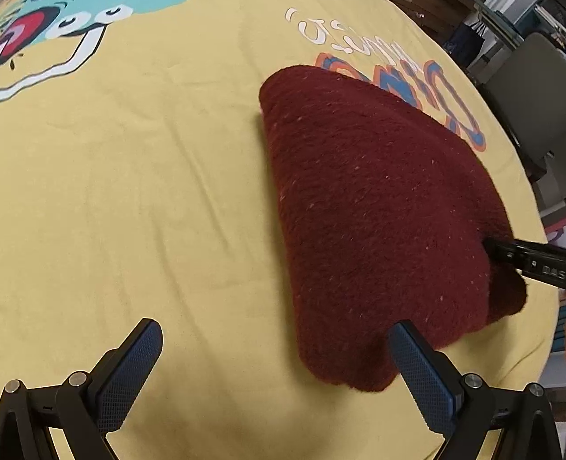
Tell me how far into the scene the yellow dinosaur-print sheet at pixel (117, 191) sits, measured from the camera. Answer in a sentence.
The yellow dinosaur-print sheet at pixel (117, 191) appears at a camera distance of 186 mm.
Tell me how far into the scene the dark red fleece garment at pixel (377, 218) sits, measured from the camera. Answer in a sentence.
The dark red fleece garment at pixel (377, 218) appears at a camera distance of 161 mm.
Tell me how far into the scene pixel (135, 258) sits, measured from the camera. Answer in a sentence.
Pixel (135, 258) appears at a camera distance of 176 mm.
